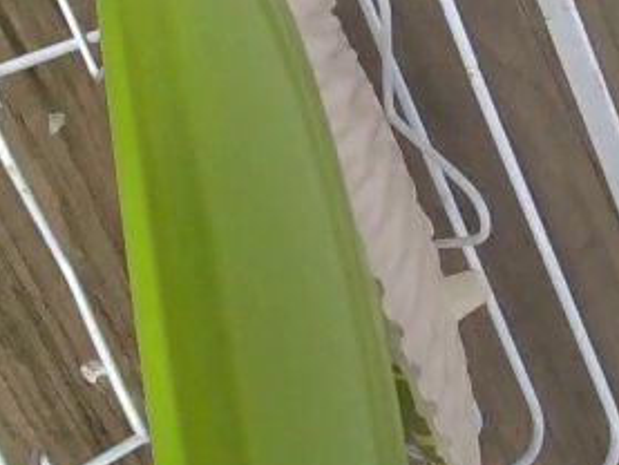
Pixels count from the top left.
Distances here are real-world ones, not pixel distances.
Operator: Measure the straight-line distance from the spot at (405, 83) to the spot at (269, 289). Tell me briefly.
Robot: Straight line: 27.6 centimetres.
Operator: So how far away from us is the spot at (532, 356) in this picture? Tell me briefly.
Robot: Approximately 35.1 centimetres.
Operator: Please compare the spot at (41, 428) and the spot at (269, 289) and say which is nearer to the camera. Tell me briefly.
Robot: The spot at (269, 289) is the nearer one.
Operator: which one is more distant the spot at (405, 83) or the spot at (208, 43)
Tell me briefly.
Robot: Looks like the spot at (405, 83).
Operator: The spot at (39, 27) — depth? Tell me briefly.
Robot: Close to 26.8 centimetres.
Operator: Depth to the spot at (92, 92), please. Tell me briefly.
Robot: Around 27.5 centimetres.
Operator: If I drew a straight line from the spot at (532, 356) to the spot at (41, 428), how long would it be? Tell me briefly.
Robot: The distance is about 19.2 centimetres.
